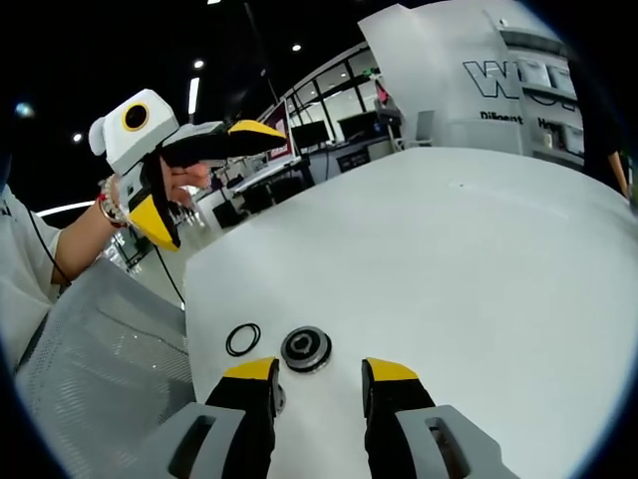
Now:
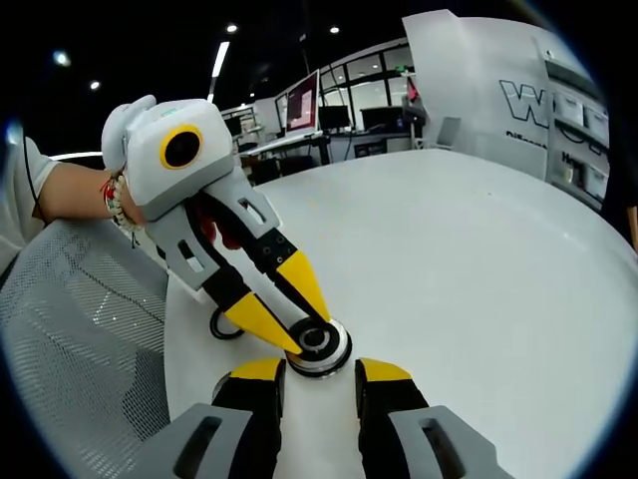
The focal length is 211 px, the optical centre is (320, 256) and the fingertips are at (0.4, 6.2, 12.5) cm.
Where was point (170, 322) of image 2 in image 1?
[194, 351]
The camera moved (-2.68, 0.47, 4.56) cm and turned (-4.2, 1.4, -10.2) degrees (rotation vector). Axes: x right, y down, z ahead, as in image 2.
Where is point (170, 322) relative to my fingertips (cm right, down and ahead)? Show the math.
In image 1: (194, 351)
Lens distortion: too large to triangulate
Depth by eye: about 17.3 cm
Right of the camera: about -15.8 cm
Down from the camera: about 7.0 cm
Offset = (right, down, depth) - fingertips = (-15.8, 7.0, 17.3) - (0.4, 6.2, 12.5) = (-16.2, 0.8, 4.8) cm
Between the fingers? no
